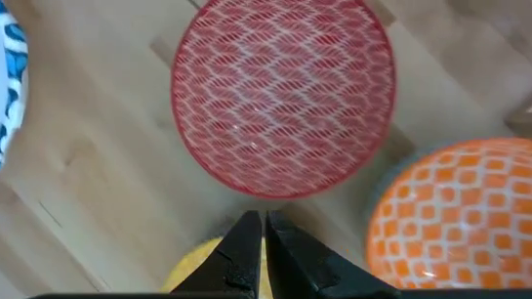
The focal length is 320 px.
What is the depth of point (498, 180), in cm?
15.5
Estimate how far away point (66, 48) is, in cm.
25.1
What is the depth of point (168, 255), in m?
0.265
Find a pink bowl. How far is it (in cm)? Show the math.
Location: (283, 97)
Endpoints: (171, 98), (394, 98)
Span in the image = 394 - 171 = 223 px
True span ≈ 12.0 cm
Distance from the camera = focal length * true span / span in the image = 320 * 12.0 / 223 = 17.2 cm
